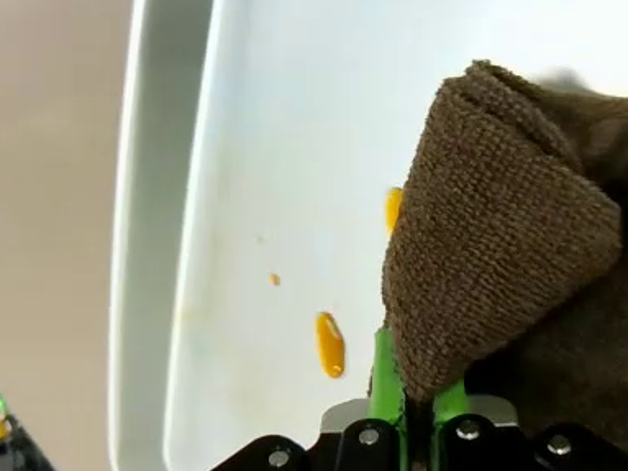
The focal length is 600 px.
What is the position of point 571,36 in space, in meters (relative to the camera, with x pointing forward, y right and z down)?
(0.132, 0.064, -0.048)

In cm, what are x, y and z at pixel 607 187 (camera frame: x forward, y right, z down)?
(11.8, 6.3, -0.9)

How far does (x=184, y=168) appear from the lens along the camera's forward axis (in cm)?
23.3

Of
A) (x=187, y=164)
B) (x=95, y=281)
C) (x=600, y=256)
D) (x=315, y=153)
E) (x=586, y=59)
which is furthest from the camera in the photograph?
(x=95, y=281)

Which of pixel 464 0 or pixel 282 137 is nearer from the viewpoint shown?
pixel 464 0

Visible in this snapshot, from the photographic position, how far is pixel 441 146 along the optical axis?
119mm

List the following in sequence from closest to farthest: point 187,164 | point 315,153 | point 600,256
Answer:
point 600,256 → point 315,153 → point 187,164

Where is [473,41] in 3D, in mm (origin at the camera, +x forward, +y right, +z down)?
(149, 43, -51)

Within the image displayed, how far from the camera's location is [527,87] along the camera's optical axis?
0.404ft

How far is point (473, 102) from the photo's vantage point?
0.117 m

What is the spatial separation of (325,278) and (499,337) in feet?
0.304

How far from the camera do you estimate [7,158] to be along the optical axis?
0.357m

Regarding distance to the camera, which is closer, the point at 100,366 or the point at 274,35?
the point at 274,35

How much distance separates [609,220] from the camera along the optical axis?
108mm

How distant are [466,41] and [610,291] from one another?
75 millimetres

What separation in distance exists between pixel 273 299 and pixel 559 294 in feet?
0.412

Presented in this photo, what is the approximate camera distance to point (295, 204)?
20.3cm

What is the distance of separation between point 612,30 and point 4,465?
1112 millimetres

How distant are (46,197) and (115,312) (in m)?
0.117

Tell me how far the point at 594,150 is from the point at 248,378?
0.554 ft

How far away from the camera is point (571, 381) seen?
123 mm

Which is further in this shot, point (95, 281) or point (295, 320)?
point (95, 281)

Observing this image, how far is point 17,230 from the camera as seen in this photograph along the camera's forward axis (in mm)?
369
